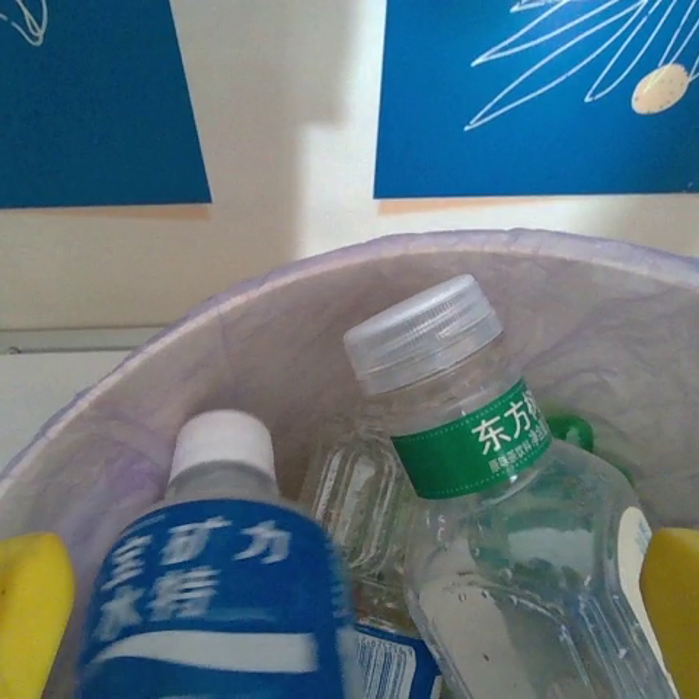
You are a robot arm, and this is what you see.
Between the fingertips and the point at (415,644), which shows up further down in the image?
The point at (415,644).
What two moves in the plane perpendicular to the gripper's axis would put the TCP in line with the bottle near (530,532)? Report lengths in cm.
Right 4.2 centimetres / down 2.6 centimetres.
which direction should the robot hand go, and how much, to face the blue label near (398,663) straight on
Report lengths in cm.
Right 1.3 centimetres / down 7.9 centimetres.
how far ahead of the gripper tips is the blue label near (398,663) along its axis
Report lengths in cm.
About 3.8 centimetres.
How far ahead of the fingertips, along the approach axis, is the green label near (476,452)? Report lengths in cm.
About 4.5 centimetres.
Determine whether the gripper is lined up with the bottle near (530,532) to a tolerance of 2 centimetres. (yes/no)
No.
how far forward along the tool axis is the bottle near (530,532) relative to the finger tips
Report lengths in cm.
About 3.5 centimetres.
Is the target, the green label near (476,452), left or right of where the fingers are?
Right.
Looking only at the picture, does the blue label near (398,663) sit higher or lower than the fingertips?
Lower.
